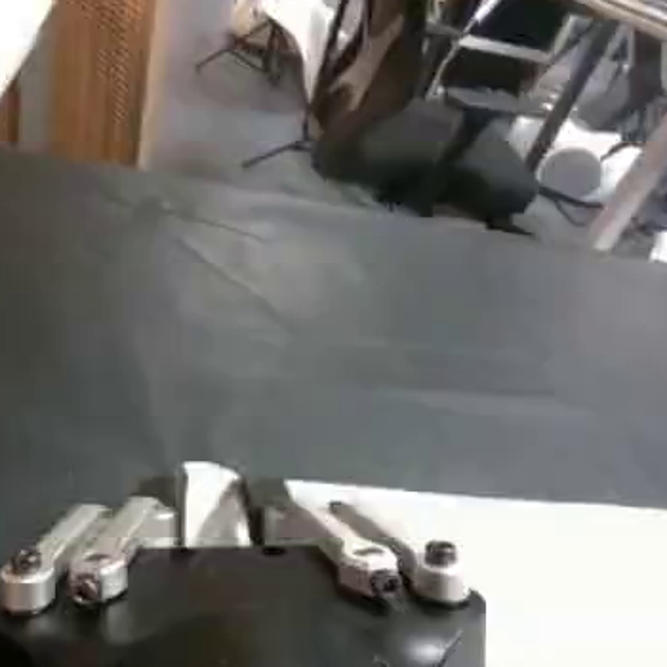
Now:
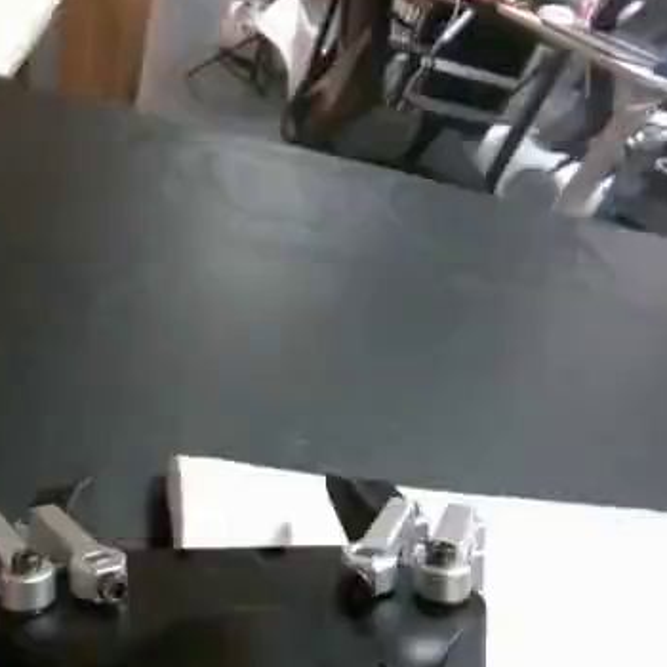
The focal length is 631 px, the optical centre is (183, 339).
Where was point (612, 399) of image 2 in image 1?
out of view
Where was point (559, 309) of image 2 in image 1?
out of view
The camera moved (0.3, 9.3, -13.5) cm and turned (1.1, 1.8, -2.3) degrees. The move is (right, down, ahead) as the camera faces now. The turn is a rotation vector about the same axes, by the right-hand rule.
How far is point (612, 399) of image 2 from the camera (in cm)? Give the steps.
Same point in image 1: out of view, so can't triangulate
Depth by eye ≈ 37.2 cm
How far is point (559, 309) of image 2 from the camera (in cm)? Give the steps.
Same point in image 1: out of view, so can't triangulate
Depth by eye ≈ 44.0 cm
